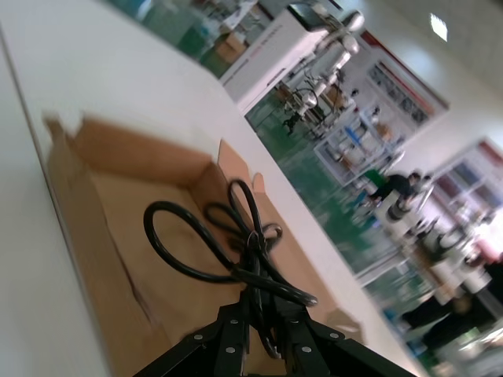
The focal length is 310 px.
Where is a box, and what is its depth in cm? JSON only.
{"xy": [229, 47], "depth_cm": 517.8}
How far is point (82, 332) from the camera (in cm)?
19.3
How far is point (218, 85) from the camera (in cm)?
87.3
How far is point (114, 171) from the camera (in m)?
0.292
